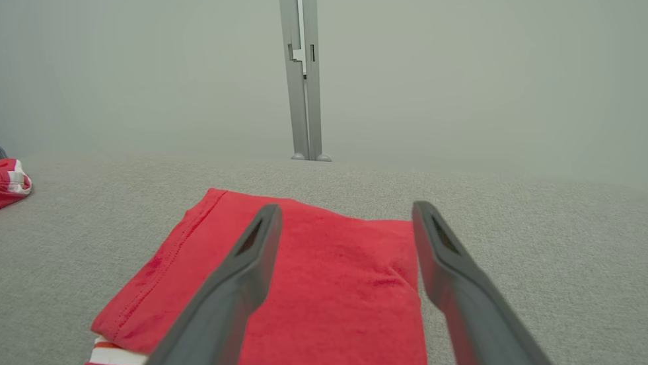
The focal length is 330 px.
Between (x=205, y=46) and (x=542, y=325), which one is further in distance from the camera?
(x=205, y=46)

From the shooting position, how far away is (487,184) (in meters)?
0.418

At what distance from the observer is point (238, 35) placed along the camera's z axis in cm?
74.2

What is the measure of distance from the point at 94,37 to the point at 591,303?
1.066 meters

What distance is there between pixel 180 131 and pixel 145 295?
0.743 m

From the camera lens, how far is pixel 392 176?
1.446ft

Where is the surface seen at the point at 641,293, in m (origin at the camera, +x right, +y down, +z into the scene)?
(0.260, 0.091, 0.248)

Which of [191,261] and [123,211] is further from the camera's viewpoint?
[123,211]

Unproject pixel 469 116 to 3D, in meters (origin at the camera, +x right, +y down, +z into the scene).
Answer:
(0.327, -0.149, 0.722)

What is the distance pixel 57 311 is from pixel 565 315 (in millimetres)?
393

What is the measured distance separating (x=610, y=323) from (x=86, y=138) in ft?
3.916

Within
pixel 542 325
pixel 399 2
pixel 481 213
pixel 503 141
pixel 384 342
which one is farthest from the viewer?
pixel 503 141

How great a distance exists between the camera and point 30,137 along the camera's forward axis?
1005 millimetres

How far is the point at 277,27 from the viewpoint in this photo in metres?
0.719

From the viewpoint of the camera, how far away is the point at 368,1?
0.660 metres

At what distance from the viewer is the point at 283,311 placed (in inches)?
8.43

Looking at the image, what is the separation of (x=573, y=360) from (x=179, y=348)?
254 millimetres

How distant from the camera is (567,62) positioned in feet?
2.081

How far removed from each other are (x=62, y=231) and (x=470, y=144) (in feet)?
2.477

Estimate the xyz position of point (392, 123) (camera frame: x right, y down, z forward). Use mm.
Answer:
(163, -139, 767)

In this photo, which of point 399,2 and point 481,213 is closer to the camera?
point 481,213

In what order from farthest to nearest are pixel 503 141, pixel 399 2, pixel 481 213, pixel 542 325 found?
pixel 503 141
pixel 399 2
pixel 481 213
pixel 542 325

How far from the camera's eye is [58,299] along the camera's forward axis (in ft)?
0.871
